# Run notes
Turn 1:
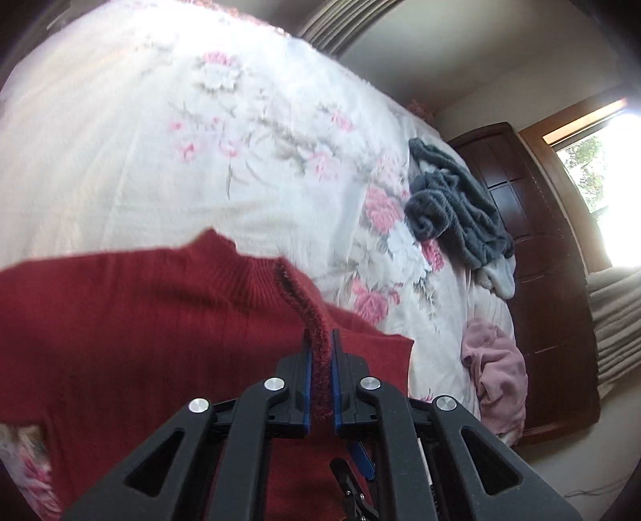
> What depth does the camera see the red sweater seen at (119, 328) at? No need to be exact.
about 0.17 m
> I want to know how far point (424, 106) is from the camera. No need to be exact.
about 1.30 m
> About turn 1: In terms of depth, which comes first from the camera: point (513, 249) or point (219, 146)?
point (219, 146)
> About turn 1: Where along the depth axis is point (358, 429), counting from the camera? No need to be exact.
about 0.07 m
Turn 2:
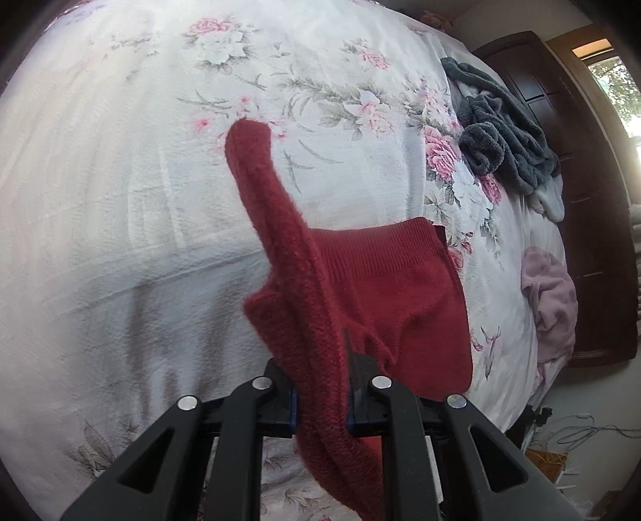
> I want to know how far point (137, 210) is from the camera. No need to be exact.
about 0.21 m
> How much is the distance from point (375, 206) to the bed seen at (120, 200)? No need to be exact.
about 0.35 m
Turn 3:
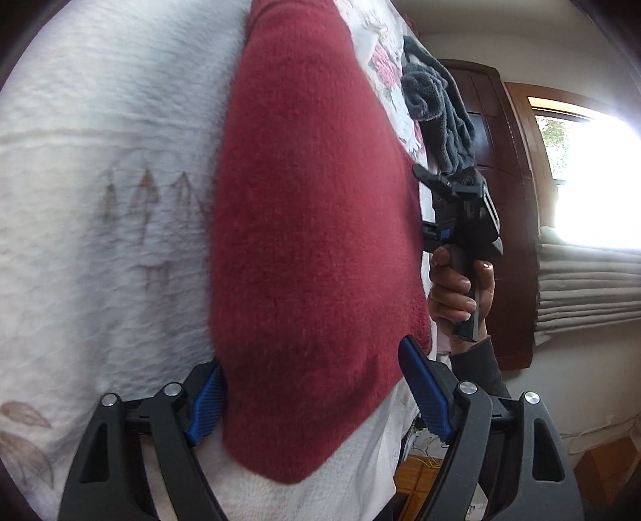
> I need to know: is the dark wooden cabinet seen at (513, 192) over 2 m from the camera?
no
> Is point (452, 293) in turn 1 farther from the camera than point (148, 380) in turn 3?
yes
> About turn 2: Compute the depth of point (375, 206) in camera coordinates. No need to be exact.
about 0.35 m
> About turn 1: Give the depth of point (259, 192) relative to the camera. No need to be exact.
about 0.36 m
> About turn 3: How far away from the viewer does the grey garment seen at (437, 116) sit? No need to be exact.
about 0.47 m
